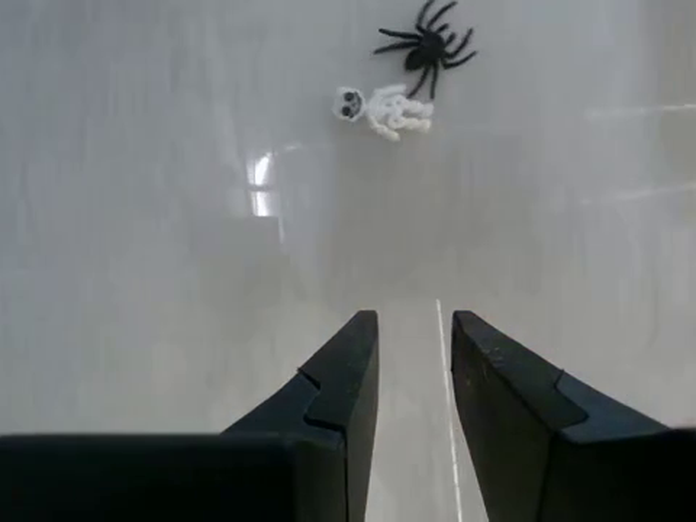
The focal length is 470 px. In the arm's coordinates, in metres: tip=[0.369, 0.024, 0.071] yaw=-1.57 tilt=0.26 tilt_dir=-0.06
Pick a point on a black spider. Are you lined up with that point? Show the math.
Black spider: at (425, 47)
Spot straight below the gripper: (404, 289)
Error right in the image ~ 0.006 m
Error up in the image ~ 0.088 m
Image right, in the arm's axes = (cos(yaw), sin(yaw)) = (cos(-1.57), sin(-1.57)) = (0.001, -1.000)
Image up, in the arm's axes = (-sin(yaw), cos(yaw)) = (1.000, 0.001)
Move = error right * image right + error up * image up = 0.006 * (0.001, -1.000) + 0.088 * (1.000, 0.001) = (0.088, -0.006) m
Goal = tip + move = (0.369, 0.024) + (0.088, -0.006) = (0.457, 0.018) m
Distance to move = sqrt(0.088**2 + (-0.006)**2) = 0.088 m
Lined up (within 0.02 m)? 0.088 >= 0.02, so no
